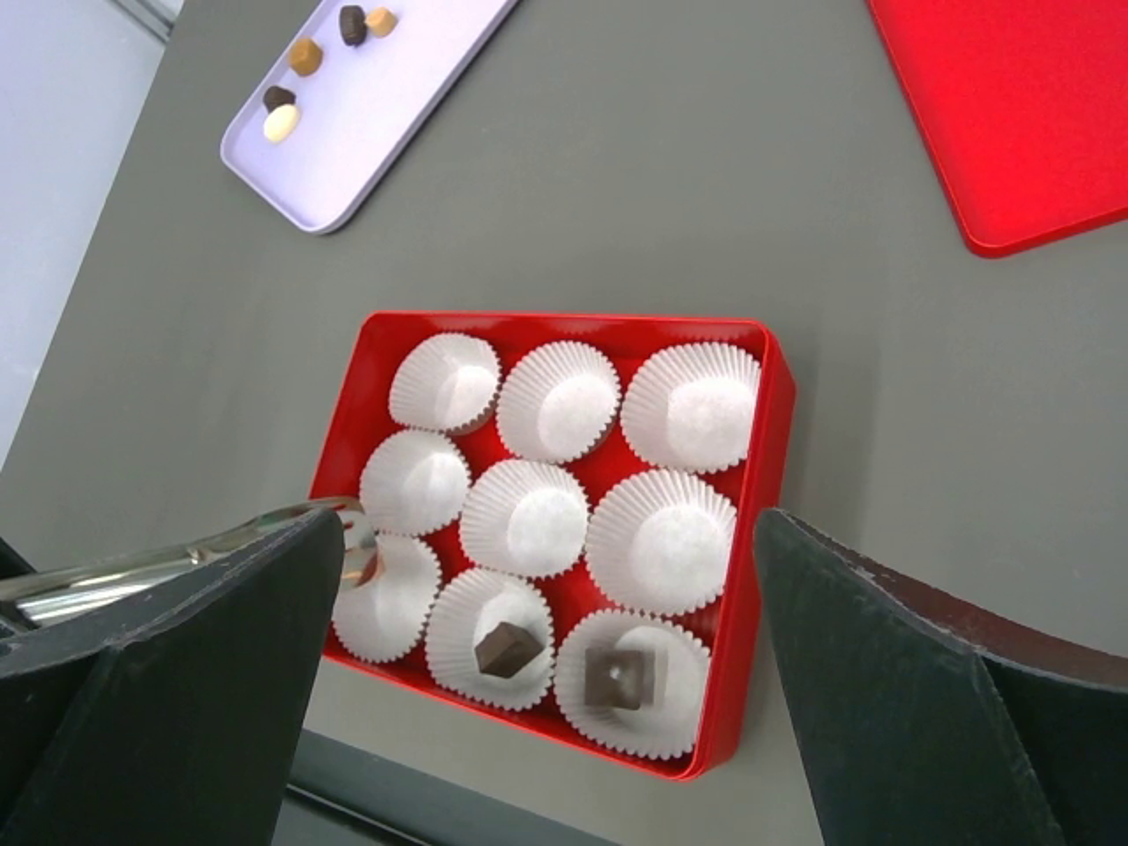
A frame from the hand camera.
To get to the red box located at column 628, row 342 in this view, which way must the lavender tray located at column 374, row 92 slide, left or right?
right
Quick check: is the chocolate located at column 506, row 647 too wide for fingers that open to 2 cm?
yep
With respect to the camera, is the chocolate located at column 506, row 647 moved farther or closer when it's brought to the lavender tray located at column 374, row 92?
farther
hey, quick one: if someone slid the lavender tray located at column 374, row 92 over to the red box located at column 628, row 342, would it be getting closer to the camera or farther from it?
closer
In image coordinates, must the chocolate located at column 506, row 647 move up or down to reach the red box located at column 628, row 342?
up
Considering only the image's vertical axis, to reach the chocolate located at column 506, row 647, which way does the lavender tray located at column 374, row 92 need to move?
down
